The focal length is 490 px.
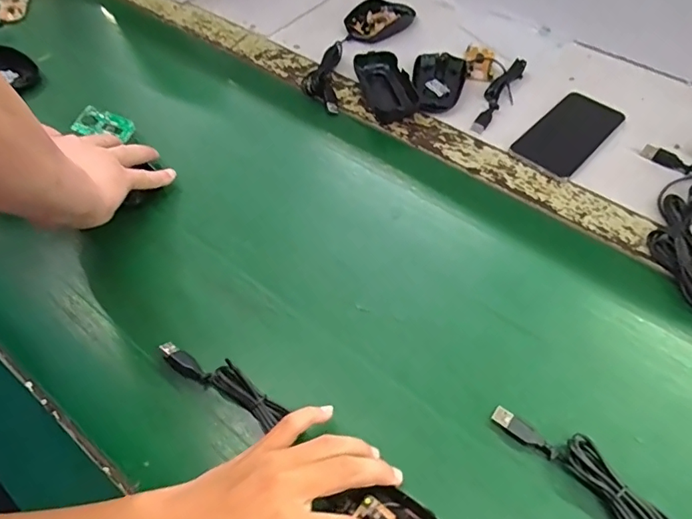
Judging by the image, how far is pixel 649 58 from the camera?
0.740 m

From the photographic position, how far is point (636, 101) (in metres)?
0.565

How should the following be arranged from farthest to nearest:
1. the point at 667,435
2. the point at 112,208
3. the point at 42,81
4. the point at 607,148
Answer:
the point at 42,81 → the point at 607,148 → the point at 112,208 → the point at 667,435

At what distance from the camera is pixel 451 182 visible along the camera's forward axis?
0.502 m

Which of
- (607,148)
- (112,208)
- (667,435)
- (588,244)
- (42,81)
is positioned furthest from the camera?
(42,81)

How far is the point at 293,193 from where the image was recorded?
52.3 centimetres

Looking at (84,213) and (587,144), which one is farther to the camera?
(587,144)

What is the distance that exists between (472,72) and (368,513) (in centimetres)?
49.6

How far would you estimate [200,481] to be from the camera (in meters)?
0.302

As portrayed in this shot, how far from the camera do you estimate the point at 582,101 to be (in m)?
0.562

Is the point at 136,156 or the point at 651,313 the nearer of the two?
the point at 651,313

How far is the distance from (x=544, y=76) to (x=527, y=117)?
0.299ft

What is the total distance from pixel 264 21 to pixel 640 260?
57.5cm

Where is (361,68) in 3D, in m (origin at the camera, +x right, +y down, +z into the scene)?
(0.019, -0.228, 0.582)

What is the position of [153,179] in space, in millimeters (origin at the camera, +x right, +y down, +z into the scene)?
(-186, -78, 471)

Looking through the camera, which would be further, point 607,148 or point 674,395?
point 607,148

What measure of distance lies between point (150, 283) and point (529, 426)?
38.5 cm

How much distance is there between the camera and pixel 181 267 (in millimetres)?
515

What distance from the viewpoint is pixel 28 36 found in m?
0.706

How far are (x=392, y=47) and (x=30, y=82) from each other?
0.457 metres

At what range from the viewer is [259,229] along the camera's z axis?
51.5 centimetres

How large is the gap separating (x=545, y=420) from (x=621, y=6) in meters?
0.645

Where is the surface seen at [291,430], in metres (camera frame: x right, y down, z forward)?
(-0.036, 0.113, 0.323)
